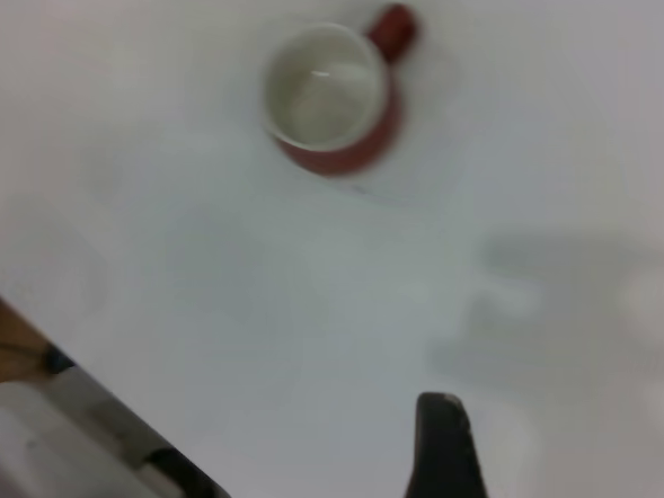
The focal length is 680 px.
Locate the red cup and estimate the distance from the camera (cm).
x=329, y=96, 45.6 centimetres
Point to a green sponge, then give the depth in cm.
I don't see any green sponge in this image.
